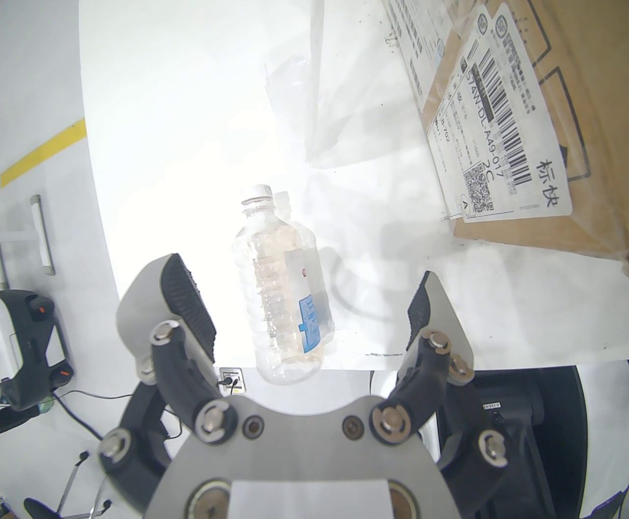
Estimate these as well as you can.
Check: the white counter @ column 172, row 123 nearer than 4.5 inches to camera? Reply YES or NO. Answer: NO.
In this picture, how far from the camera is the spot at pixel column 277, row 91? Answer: Approx. 8 inches.
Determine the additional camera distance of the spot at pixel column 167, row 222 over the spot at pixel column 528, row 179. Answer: Approx. 7 inches.
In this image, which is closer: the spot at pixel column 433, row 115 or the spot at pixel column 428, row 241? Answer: The spot at pixel column 433, row 115.
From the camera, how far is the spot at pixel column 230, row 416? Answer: Approx. 2 inches.
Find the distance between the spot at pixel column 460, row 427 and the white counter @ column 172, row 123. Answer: Approx. 13 inches.
